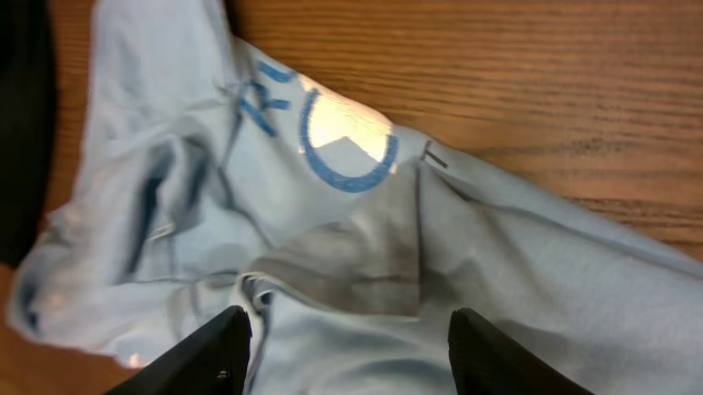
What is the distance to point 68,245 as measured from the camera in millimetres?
243

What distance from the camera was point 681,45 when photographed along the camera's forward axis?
0.14m

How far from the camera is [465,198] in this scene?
0.544 feet

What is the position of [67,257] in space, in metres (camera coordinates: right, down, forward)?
(-0.191, 0.042, 0.240)

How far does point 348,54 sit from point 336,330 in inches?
5.65

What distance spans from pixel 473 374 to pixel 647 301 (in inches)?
4.31

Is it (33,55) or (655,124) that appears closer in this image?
(655,124)

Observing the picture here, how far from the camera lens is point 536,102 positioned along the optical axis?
0.16 metres

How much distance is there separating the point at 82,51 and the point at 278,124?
19.9 centimetres

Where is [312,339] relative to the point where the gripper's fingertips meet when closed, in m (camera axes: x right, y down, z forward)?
(-0.018, 0.037, 0.084)

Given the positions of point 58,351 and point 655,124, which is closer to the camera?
point 655,124

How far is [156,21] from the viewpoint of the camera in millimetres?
205

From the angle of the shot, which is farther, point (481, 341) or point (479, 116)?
point (479, 116)

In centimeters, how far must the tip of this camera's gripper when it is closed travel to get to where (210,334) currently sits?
3.6

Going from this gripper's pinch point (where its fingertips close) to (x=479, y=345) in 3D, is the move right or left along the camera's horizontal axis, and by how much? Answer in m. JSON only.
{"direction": "right", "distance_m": 0.028}

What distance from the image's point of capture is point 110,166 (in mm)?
208

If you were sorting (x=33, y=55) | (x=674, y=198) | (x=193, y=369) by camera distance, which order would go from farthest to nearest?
(x=33, y=55), (x=674, y=198), (x=193, y=369)

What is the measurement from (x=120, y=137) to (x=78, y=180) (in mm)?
65

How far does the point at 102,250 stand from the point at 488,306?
0.668 feet

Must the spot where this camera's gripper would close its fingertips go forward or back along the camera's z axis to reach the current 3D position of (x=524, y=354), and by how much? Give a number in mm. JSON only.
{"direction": "back", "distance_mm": 28}

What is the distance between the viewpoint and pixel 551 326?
0.15m

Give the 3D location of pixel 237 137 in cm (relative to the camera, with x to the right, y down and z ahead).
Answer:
(-6.3, -3.3, 20.4)

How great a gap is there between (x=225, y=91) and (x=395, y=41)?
0.10 m

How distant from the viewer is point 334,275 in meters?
0.17

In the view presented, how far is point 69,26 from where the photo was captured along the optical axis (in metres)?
0.28

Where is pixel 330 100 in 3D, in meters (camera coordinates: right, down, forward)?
(-0.010, -0.050, 0.186)

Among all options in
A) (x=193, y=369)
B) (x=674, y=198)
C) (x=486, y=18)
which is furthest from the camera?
(x=486, y=18)
